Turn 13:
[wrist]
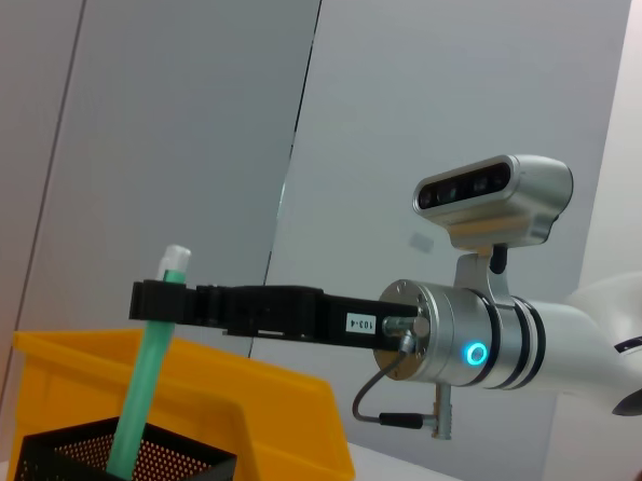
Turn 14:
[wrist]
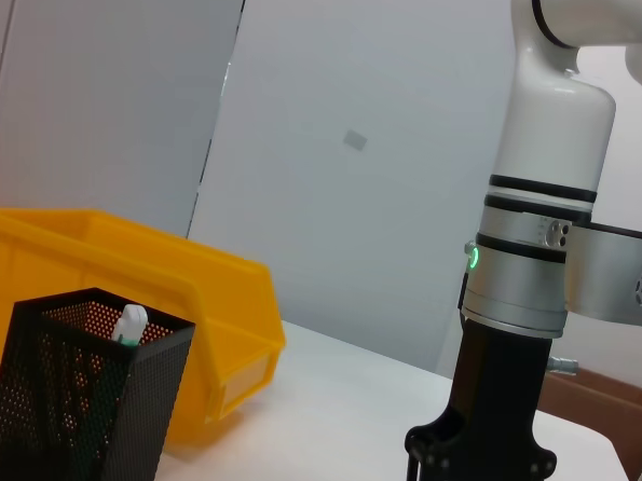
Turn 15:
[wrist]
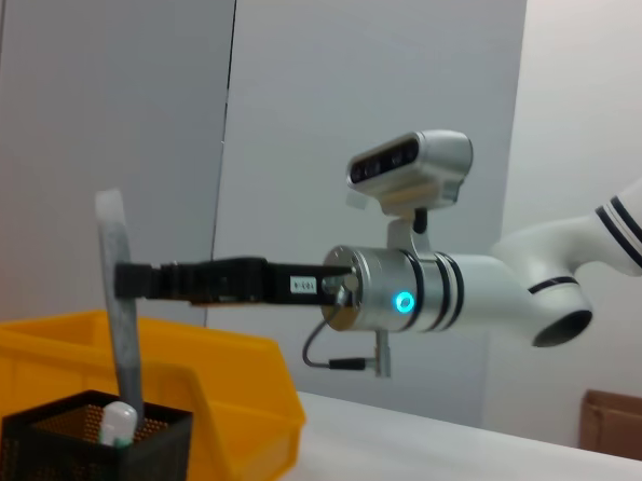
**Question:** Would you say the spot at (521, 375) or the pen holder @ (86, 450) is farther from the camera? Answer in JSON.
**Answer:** {"estimate": "spot at (521, 375)"}

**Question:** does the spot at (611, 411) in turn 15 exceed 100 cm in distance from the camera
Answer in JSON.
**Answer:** {"estimate": true}

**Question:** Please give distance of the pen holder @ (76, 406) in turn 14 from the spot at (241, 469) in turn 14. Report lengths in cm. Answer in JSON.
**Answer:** {"estimate_cm": 16.5}

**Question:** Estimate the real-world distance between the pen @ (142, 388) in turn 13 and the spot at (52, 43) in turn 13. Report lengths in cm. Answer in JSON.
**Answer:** {"estimate_cm": 32.8}

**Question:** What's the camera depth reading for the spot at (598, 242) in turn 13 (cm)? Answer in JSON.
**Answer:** {"estimate_cm": 241.5}

